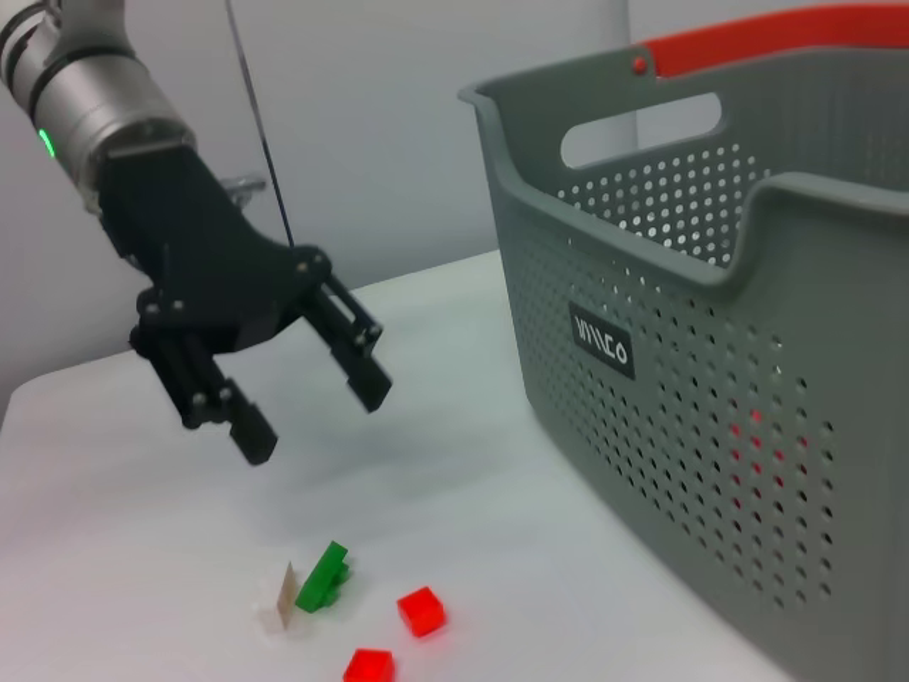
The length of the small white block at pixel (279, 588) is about 3.3 cm.
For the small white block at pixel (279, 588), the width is 1.6 cm.
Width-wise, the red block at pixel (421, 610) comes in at 1.7 cm.
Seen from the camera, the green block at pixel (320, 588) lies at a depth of 40.5 cm.
